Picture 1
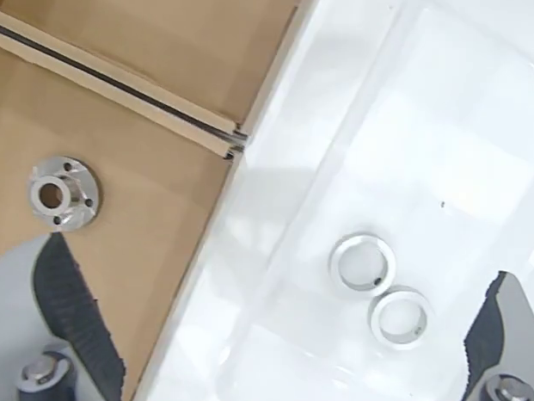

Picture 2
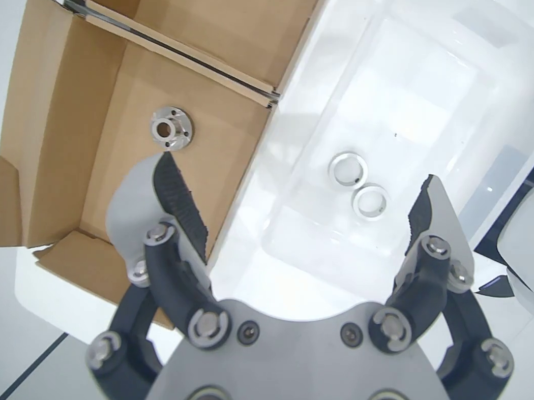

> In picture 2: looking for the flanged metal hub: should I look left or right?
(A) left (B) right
A
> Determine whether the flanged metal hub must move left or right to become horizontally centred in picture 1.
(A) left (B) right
B
